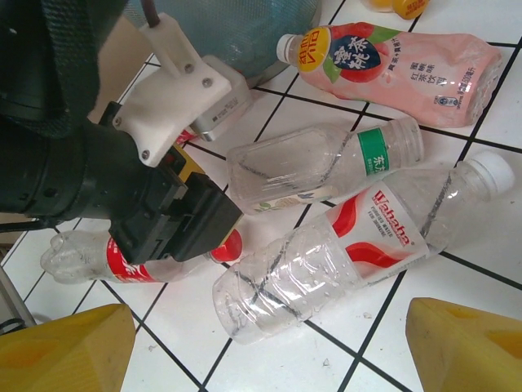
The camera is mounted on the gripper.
depth at the pink bottle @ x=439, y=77 (millimetres):
236
claw alignment to the pink bottle (millimetres; use signs: + is left and up):
(-129, +47)
